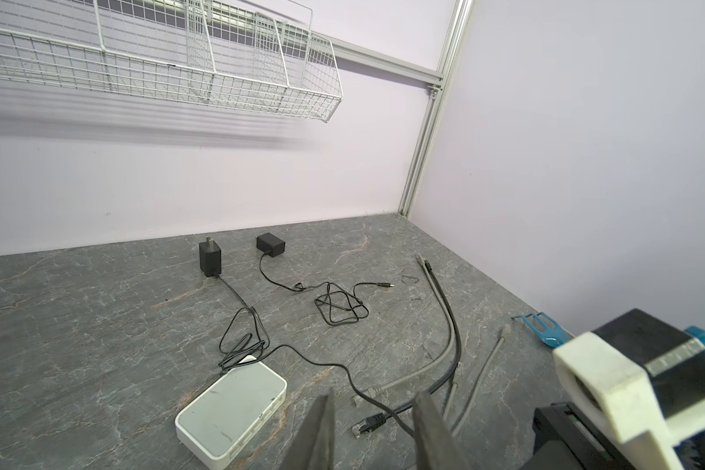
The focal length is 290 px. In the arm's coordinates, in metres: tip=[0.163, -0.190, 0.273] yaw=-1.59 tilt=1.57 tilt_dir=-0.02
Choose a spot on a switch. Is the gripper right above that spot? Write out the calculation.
Switch: at (230, 408)
Going straight down, the gripper lands: below the image
Error right in the image ≈ -0.095 m
Error up in the image ≈ 0.153 m
Image right, in the arm's axes = (cos(yaw), sin(yaw)) = (cos(-1.59), sin(-1.59)) = (-0.019, -1.000)
Image up, in the arm's axes = (-sin(yaw), cos(yaw)) = (1.000, -0.019)
Move = error right × image right + error up × image up = -0.095 × (-0.019, -1.000) + 0.153 × (1.000, -0.019) = (0.155, 0.092) m
Goal = tip + move = (0.163, -0.190) + (0.155, 0.092) = (0.318, -0.098) m
Distance to move = √(0.155² + 0.092²) = 0.180 m
Lined up (within 0.02 m)? 0.180 ≥ 0.02, so no
